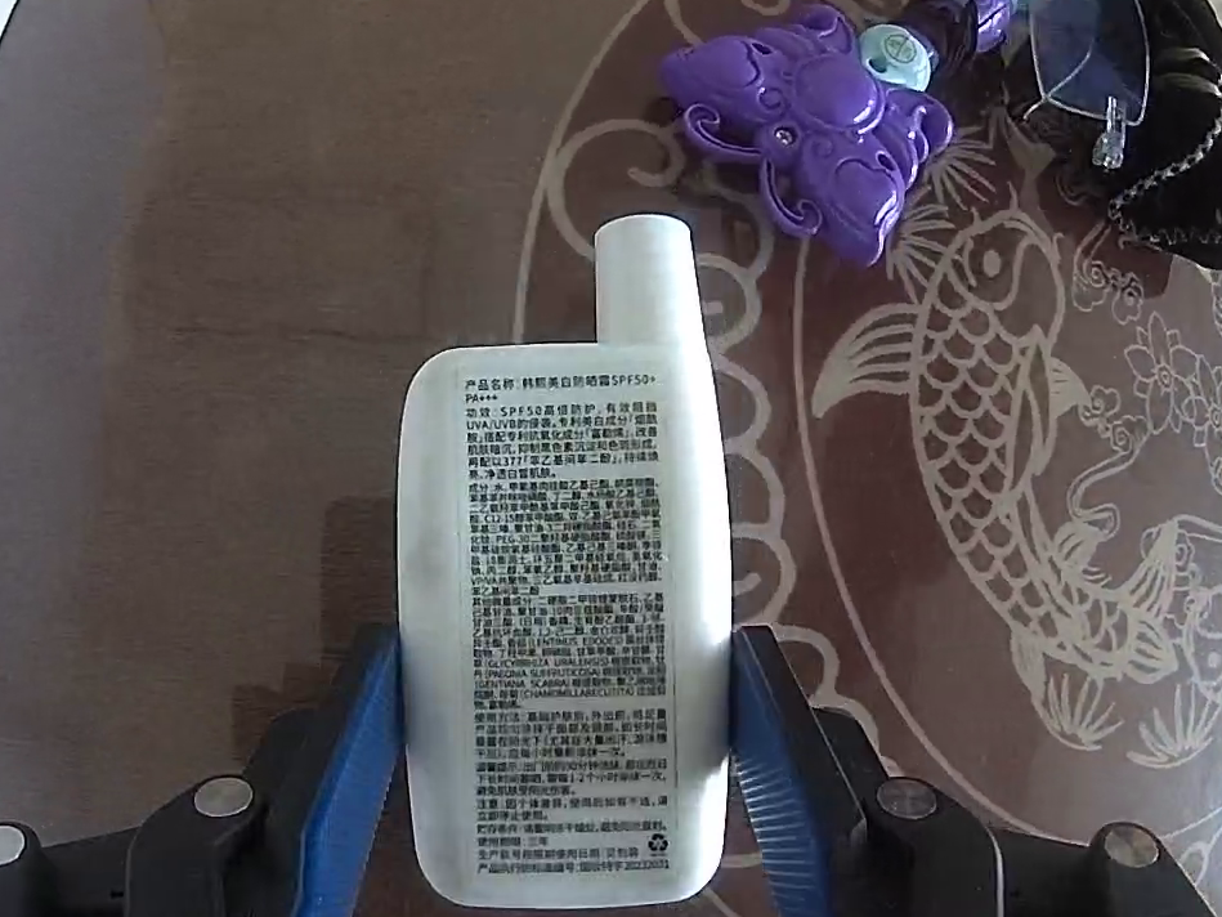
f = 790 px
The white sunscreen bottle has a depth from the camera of 11 cm.
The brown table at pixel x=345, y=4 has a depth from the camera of 16 cm.
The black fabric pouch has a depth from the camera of 16 cm.
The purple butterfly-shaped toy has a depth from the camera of 15 cm.
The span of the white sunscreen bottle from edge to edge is 5 cm.
